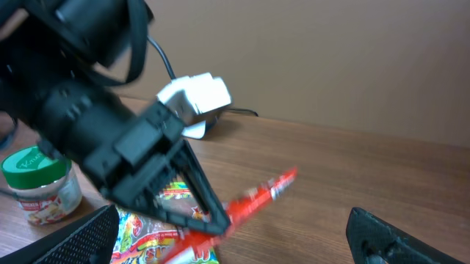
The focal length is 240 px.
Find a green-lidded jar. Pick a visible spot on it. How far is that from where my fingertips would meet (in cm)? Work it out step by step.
Where the fingertips would meet: pixel (232, 218), depth ~ 9.5 cm
Green-lidded jar: pixel (40, 177), depth ~ 27.1 cm
Forward = object depth - fingertip depth = 27.1 - 9.5 = 17.6 cm
Right of the fingertips ~ -22.2 cm
Down from the fingertips ~ 1.8 cm
Distance = sqrt(forward**2 + right**2 + down**2) = sqrt(17.6**2 + (-22.2)**2 + 1.8**2) = 28.4 cm
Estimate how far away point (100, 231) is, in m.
0.08
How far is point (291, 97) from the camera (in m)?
0.59
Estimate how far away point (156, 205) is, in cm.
15.8
